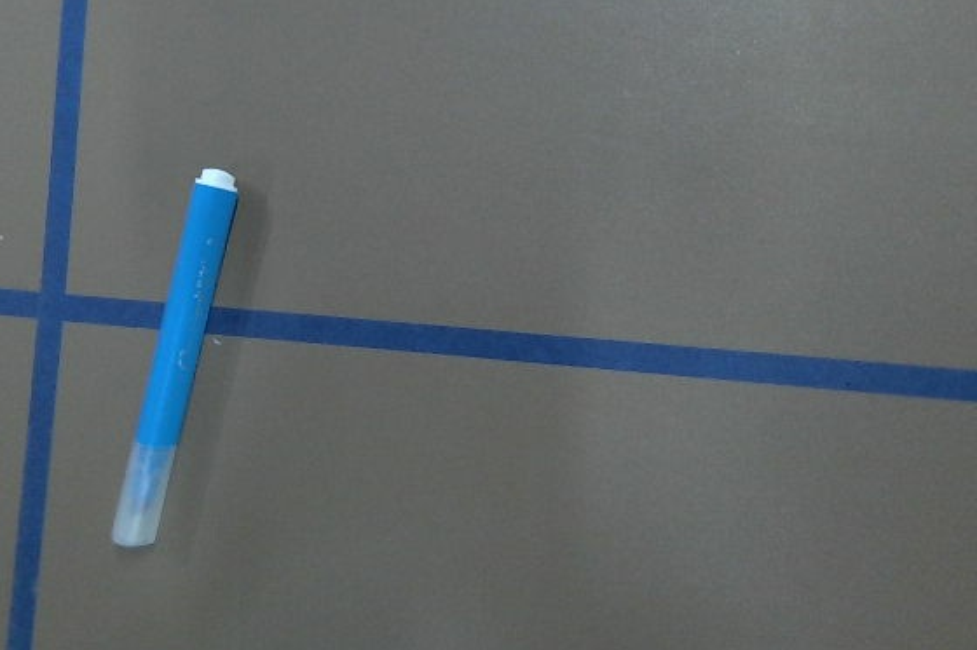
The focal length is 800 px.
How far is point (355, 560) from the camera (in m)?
0.279
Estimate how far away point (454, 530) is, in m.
0.274
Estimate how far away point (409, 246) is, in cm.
28.1
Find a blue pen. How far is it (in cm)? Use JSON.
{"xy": [177, 352], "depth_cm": 27.9}
